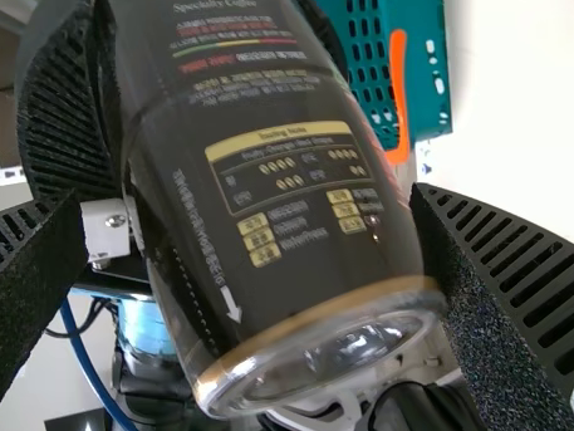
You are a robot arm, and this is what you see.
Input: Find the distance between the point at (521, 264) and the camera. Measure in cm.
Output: 8.4 cm
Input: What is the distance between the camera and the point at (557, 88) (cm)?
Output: 36.4 cm
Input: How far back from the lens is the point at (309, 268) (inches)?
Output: 3.6 in
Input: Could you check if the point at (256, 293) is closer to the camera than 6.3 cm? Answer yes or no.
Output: no
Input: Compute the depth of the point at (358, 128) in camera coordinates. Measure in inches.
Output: 4.5 in
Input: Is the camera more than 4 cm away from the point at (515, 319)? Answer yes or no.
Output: yes
